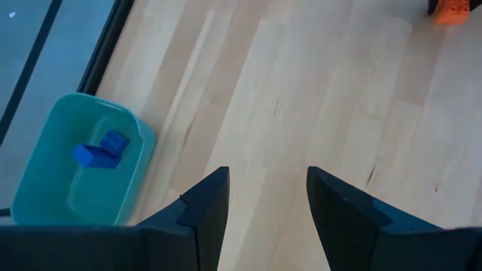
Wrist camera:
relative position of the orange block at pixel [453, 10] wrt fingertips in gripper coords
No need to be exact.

Right: 30cm, up: 11cm and forward: 31cm.

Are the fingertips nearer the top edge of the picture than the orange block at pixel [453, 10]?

No.

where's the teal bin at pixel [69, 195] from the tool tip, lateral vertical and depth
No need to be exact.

Left: 30cm, down: 17cm and forward: 24cm.

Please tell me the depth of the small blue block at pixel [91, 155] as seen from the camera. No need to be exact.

35cm.

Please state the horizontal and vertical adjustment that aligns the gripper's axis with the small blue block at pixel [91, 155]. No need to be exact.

Left: 23cm and down: 9cm.

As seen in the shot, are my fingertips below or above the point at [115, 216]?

Above.

